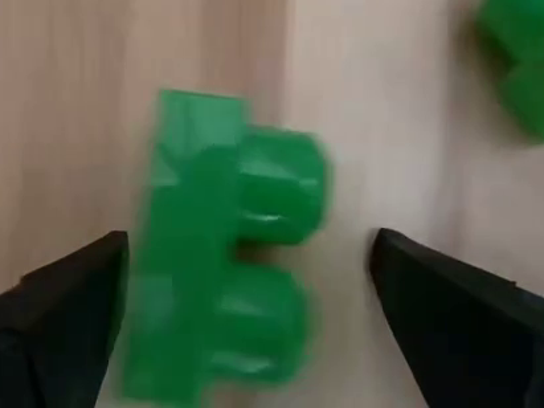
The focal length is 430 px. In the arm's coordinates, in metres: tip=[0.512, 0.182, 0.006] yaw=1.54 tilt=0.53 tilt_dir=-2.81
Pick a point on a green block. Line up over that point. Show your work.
Green block: pixel (221, 282)
Spot straight below the gripper: (256, 244)
Offset right in the image ~ -0.004 m
Offset up in the image ~ -0.006 m
Image right, in the arm's axes = (cos(yaw), sin(yaw)) = (cos(1.54), sin(1.54)) = (0.031, 1.000)
Image up, in the arm's axes = (-sin(yaw), cos(yaw)) = (-1.000, 0.031)
Move = offset right * image right + offset up * image up = -0.004 * (0.031, 1.000) + (-0.006) * (-1.000, 0.031) = (0.006, -0.004) m
Target = tip + move = (0.512, 0.182) + (0.006, -0.004) = (0.518, 0.178) m
Distance to move = sqrt(0.006**2 + (-0.004)**2) = 0.007 m
Lined up before the move (within 0.02 m)? 0.007 < 0.02, so yes
